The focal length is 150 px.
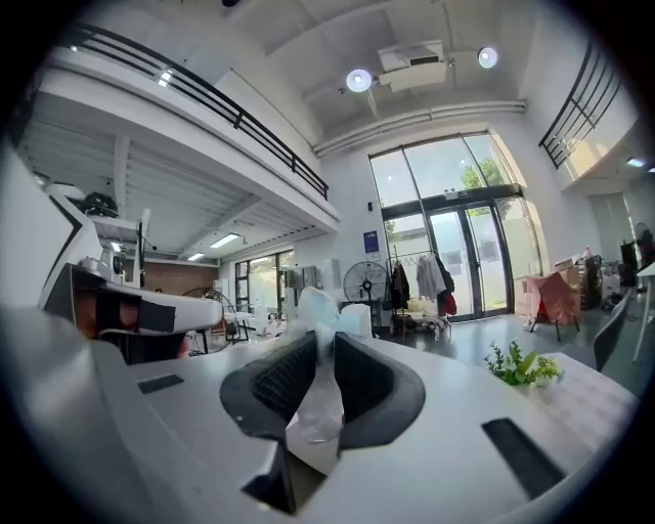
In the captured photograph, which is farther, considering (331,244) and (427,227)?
(331,244)

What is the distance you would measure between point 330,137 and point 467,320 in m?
5.949

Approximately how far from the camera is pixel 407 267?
305.4 centimetres

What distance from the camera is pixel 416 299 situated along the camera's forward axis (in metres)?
2.898

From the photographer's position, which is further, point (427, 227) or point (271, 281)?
point (271, 281)

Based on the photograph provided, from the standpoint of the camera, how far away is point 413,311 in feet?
9.431

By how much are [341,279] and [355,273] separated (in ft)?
2.546

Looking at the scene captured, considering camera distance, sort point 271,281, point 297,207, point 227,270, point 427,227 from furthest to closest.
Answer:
point 227,270
point 271,281
point 427,227
point 297,207

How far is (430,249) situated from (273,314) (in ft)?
15.024

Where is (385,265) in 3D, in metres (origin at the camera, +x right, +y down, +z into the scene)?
(1.201, 0.140, 3.142)

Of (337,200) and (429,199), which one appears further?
(337,200)

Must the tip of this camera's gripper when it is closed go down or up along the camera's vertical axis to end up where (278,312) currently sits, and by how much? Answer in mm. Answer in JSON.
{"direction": "down", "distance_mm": 1570}

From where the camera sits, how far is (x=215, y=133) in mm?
1114

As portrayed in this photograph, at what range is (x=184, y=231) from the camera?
9.999 feet

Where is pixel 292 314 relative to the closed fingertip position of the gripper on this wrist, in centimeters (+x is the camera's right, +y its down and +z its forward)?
(-83.0, 124.4, 332.2)

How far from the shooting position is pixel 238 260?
17.737 feet

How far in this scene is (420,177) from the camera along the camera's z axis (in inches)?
124.05

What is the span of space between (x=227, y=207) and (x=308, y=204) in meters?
1.527

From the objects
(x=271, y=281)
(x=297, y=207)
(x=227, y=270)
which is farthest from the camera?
(x=227, y=270)

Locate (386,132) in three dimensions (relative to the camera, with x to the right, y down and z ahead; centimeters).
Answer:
(149.1, -324.8, 318.1)

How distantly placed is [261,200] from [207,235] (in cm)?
216.3

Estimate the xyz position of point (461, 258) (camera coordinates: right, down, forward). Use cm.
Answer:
(279.6, -1.1, 267.3)

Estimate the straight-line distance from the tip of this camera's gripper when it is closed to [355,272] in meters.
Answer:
2.778

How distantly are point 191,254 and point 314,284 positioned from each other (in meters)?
4.398

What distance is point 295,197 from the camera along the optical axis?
92.02 inches

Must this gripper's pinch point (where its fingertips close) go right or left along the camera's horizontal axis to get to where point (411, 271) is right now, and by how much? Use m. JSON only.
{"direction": "right", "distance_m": 1.762}

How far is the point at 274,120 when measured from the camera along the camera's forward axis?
2.549 m
